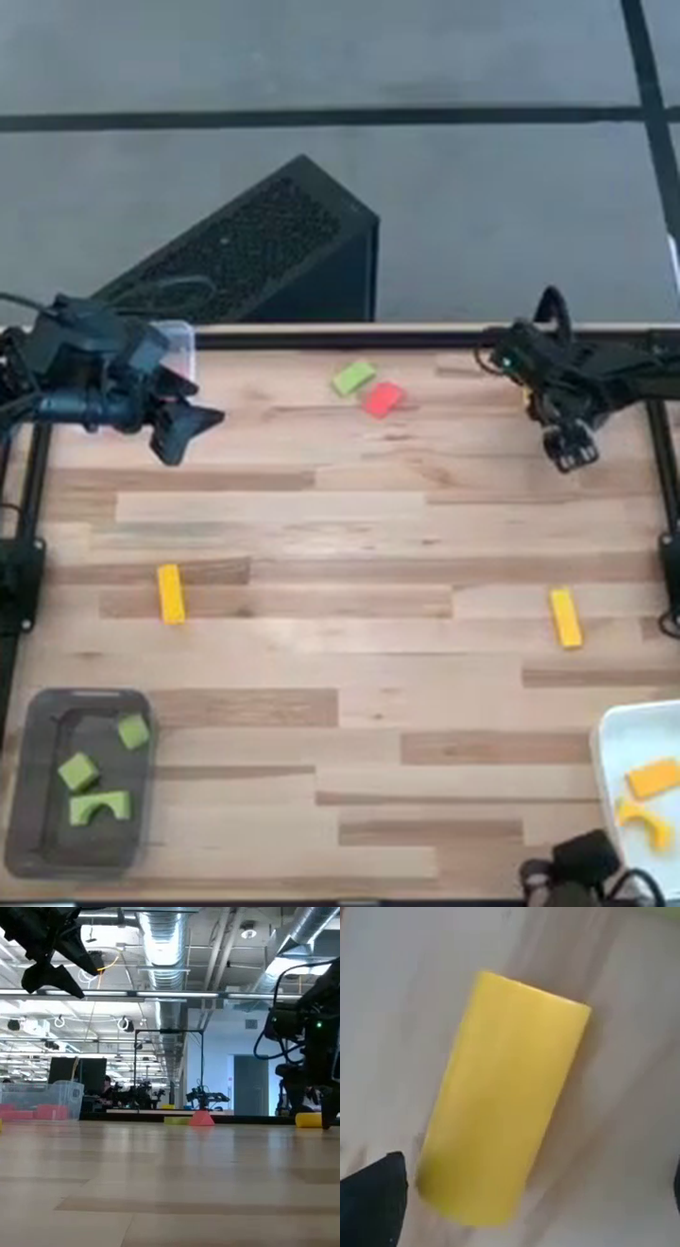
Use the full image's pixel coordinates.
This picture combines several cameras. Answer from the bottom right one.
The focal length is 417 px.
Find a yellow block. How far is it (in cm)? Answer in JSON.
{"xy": [503, 1097], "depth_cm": 9.6}
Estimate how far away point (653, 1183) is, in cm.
11.2
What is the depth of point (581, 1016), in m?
0.096
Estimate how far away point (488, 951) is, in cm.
11.9
